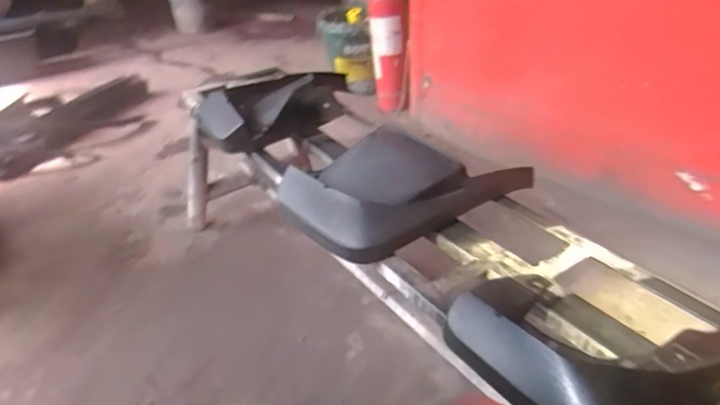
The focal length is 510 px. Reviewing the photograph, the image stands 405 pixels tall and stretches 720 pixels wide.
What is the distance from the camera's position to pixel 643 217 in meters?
1.276

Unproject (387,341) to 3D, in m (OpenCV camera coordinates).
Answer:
(0.055, 0.281, 1.034)

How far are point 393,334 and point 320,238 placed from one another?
409 millimetres

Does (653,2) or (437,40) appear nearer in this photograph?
(653,2)

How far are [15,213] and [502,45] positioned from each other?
1.529 meters

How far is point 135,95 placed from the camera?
7.074 feet

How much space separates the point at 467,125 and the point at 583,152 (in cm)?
37.1

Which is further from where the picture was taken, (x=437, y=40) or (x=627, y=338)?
(x=437, y=40)

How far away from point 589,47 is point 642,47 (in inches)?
5.16

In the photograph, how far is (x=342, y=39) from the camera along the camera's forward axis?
6.315 feet

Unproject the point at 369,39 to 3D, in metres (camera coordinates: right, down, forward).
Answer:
(0.036, -0.593, 1.853)

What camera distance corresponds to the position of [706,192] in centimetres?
115.8

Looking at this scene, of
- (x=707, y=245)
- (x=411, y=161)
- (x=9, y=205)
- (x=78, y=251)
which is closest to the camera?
(x=411, y=161)

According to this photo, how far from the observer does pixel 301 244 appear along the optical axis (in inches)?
51.51

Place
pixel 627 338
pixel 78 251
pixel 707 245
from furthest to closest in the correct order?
1. pixel 78 251
2. pixel 707 245
3. pixel 627 338

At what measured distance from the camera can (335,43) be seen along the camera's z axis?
196.3 centimetres

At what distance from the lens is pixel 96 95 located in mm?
2111

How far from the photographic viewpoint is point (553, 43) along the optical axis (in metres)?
1.496

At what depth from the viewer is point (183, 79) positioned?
8.285 ft

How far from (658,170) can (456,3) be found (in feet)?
2.535

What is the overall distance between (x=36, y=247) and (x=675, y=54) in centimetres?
178.1

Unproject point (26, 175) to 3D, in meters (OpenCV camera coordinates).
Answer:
(-1.051, -0.086, 1.609)

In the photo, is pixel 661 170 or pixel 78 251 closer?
pixel 661 170
